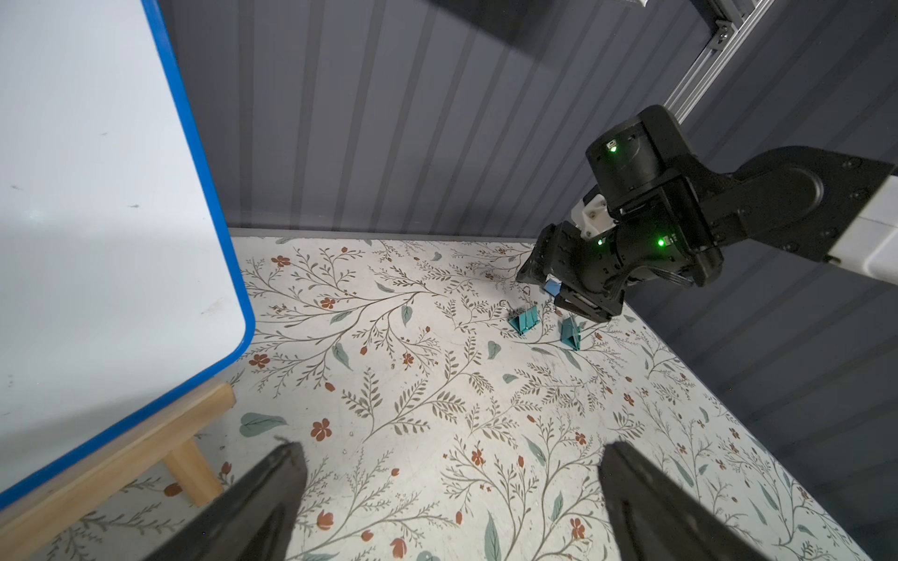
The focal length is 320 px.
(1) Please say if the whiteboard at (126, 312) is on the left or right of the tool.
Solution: Hmm, left.
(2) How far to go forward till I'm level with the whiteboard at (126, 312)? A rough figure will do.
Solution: About 6 centimeters, forward only.
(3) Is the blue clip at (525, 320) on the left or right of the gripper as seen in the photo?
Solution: That's right.
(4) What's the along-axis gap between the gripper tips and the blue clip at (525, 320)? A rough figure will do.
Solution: Looks like 31 centimeters.
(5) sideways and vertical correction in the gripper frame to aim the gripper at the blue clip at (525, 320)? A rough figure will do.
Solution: It's 11 centimeters right and 16 centimeters down.
